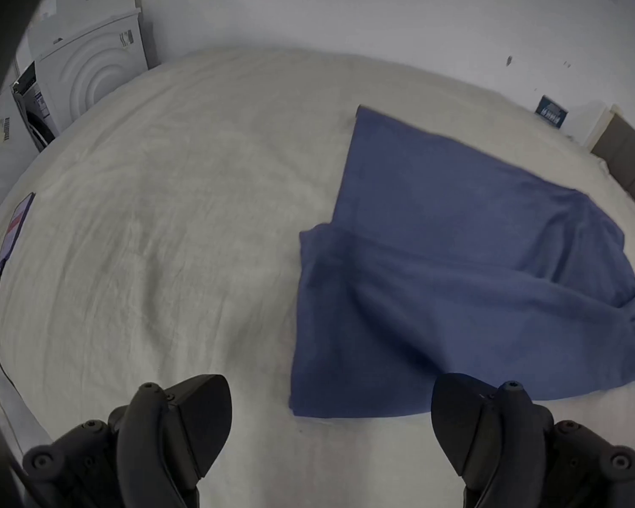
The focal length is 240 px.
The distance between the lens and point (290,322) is 16.1 cm.
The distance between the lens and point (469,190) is 24.8 cm.
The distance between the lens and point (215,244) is 19.3 cm.
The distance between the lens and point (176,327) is 15.3 cm.
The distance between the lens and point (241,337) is 15.3 cm.
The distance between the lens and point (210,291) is 17.0 cm.
